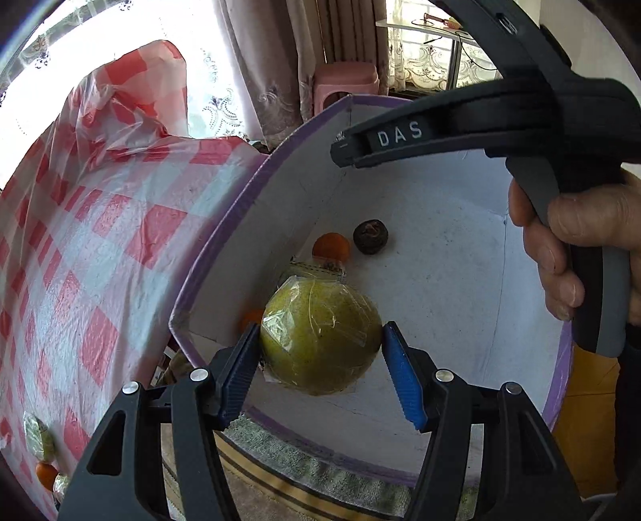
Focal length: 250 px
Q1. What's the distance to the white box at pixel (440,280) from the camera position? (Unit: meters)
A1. 0.242 m

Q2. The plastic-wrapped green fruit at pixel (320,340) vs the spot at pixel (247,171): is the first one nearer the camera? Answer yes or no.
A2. Yes

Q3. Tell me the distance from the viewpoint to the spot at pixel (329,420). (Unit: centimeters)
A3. 18.9 cm

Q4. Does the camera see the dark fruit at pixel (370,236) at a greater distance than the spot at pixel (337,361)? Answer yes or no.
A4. Yes

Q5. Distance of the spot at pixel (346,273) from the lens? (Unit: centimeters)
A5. 25.8 cm

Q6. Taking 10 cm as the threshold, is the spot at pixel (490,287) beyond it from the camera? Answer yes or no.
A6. Yes

